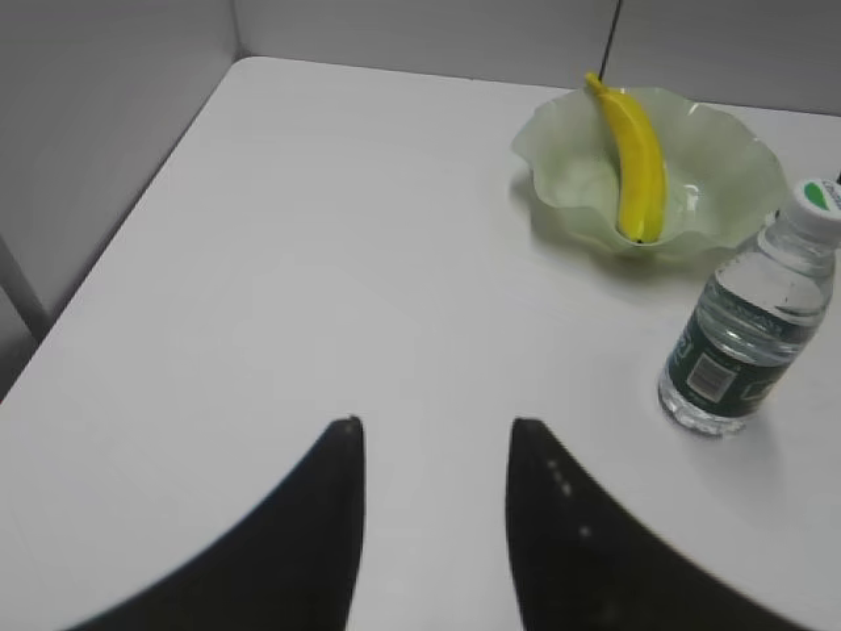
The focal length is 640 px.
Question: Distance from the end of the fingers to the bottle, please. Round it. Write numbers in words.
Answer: Eleven inches.

